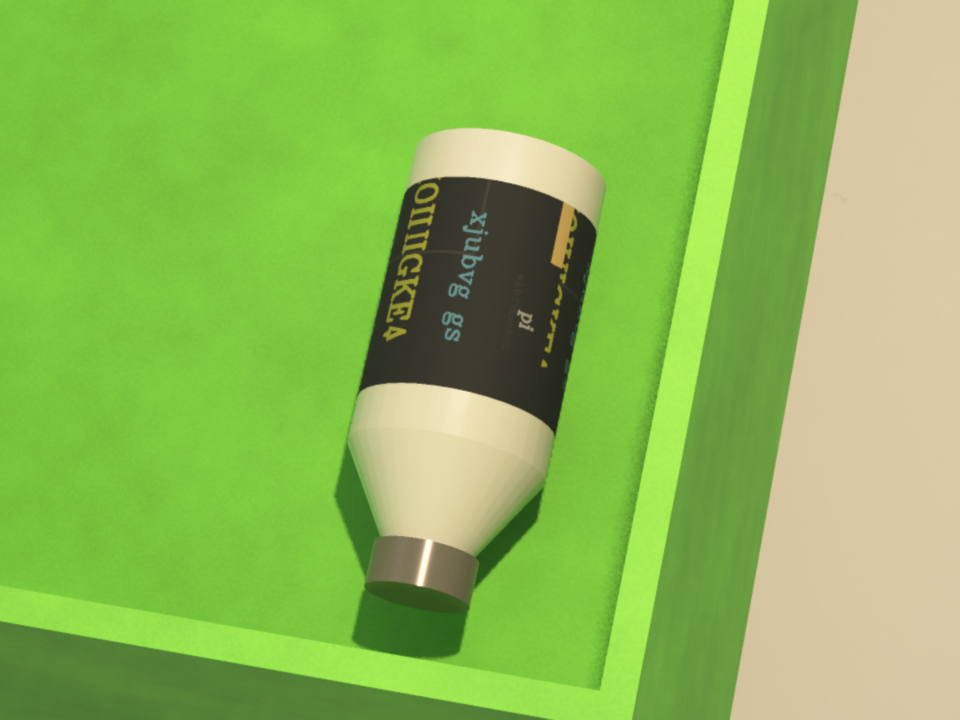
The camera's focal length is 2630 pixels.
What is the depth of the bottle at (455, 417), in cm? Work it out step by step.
Physical size ≈ 13.6 cm
Edge pixels: (414, 607), (519, 134)
Size in the image = √((519 − 414)² + (607 − 134)²) = 485 px
Depth = focal length × physical size / size in the image = 2630 × 13.6 / 485 = 73.7 cm
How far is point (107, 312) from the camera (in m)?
0.803
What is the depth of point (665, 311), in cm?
77.7
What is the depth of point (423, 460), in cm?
71.6
